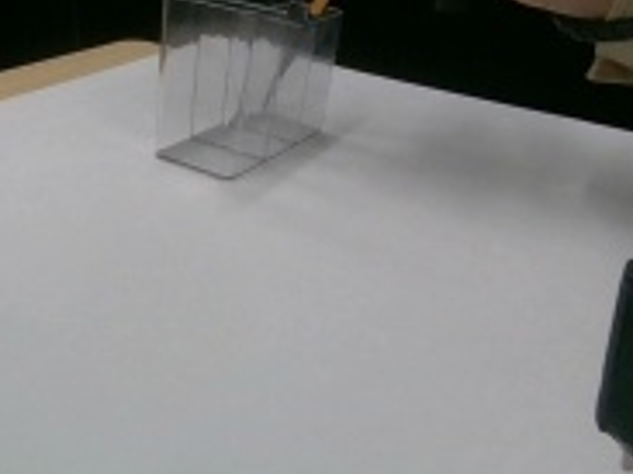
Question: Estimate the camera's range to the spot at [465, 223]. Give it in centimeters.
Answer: 44.2 centimeters

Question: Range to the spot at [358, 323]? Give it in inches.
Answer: 13.1 inches

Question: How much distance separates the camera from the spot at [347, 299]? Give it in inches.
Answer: 13.8 inches

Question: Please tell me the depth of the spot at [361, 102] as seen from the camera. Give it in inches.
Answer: 24.3 inches

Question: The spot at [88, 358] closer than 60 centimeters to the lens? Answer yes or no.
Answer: yes

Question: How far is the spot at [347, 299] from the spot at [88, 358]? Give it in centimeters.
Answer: 12.4 centimeters

